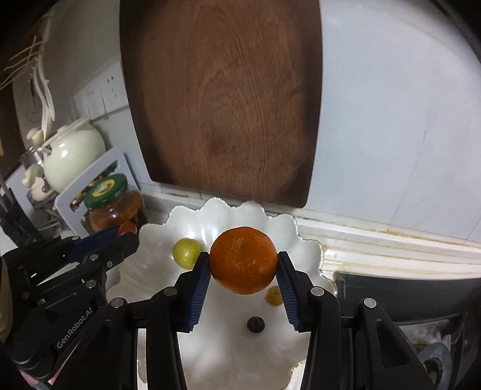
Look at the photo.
Hey, how wide's the orange at (242, 259)? (Unit: meters) Number only.
Answer: 0.042
Distance of the small yellow fruit at (274, 295) from the lens? (Unit: meters) Number only.
Answer: 0.213
Compare the orange at (242, 259) with the green fruit at (187, 252): which one is closer to the camera?
Answer: orange
Give me the range from the camera to the dark berry at (255, 324). (Unit: meters) Number only.
Answer: 0.191
